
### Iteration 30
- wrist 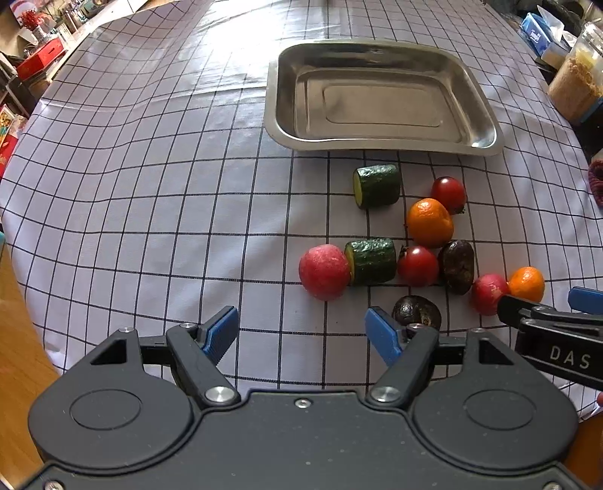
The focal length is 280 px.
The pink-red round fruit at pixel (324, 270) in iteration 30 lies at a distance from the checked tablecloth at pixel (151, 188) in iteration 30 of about twenty-one centimetres.

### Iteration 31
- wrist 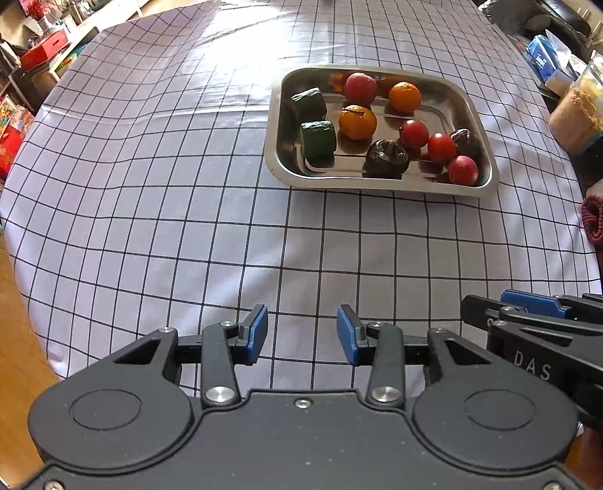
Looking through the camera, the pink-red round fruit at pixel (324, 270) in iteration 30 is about twenty centimetres away.
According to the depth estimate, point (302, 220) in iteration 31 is twenty-seven centimetres from the camera.
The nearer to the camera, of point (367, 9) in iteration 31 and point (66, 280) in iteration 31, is point (66, 280) in iteration 31.
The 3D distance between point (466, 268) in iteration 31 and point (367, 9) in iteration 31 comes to fifty-five centimetres.
